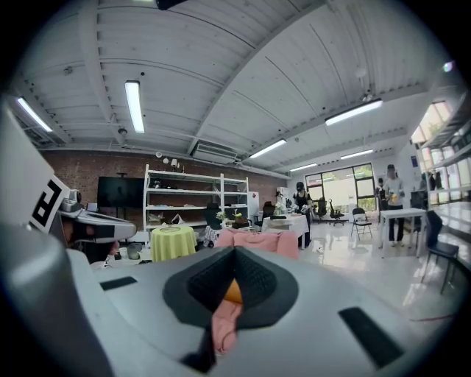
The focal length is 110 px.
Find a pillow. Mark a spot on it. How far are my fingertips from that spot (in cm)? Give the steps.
Where the fingertips would meet: at (230, 242), depth ≈ 10.7 cm
Pillow: at (263, 241), depth ≈ 79.4 cm
Ahead = object depth − fingertip depth = 79.4 − 10.7 = 68.7 cm
Right of the fingertips ≈ 20.9 cm
Down from the fingertips ≈ 34.2 cm
Distance = √(ahead² + right² + down²) = √(68.7² + 20.9² + 34.2²) = 79.5 cm
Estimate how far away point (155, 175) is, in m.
2.378
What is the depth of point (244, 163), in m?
4.566
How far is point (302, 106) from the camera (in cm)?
165.1
